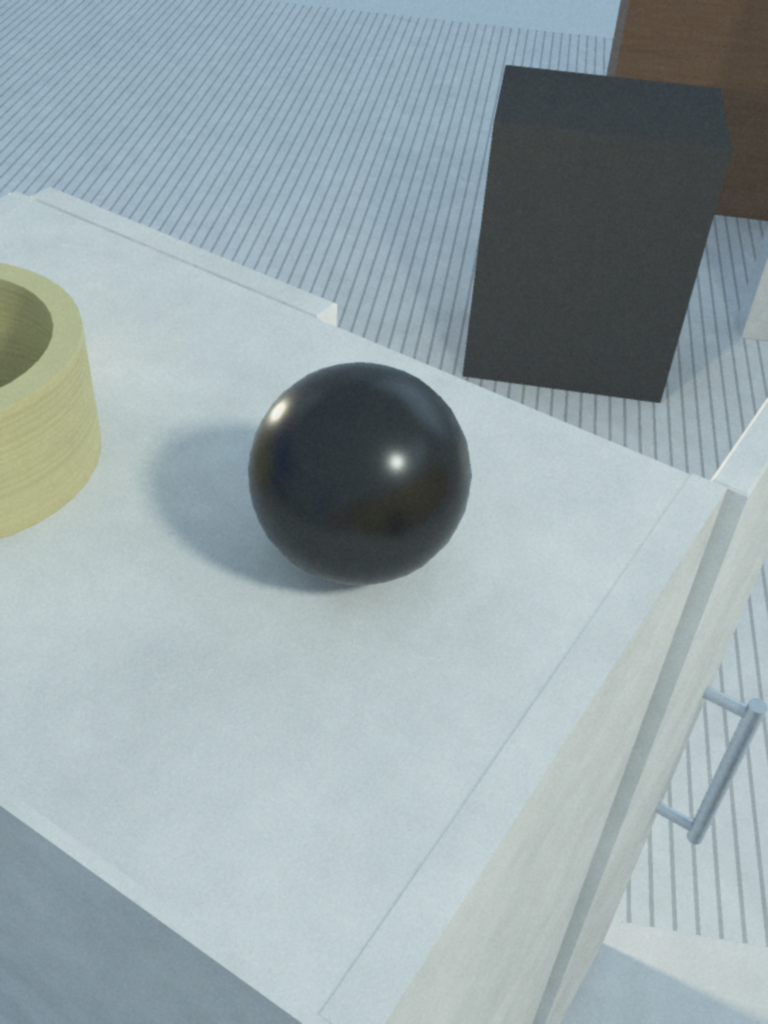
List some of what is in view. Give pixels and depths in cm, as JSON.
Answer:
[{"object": "ball", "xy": [359, 473], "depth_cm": 28.8}]

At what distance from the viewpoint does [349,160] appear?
11.312 ft

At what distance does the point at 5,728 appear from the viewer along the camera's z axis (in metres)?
0.289

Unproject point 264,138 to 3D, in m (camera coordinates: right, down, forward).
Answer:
(-0.394, -1.232, 3.534)

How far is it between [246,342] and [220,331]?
0.013m

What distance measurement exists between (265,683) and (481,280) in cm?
221.7

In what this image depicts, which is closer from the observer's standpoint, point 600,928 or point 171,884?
point 171,884

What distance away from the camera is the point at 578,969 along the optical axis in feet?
2.488

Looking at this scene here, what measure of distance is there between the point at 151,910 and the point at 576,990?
71.9 cm

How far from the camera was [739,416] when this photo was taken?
256.2cm

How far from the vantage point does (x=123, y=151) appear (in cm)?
341.4

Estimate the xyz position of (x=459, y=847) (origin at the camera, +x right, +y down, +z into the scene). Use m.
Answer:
(0.019, 0.084, 0.270)

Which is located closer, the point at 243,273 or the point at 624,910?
the point at 243,273

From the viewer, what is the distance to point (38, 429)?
327 millimetres

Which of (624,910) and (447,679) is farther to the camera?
(624,910)

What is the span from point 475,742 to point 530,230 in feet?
7.102

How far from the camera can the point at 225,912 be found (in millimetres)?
255

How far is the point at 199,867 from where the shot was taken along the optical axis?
26.3cm
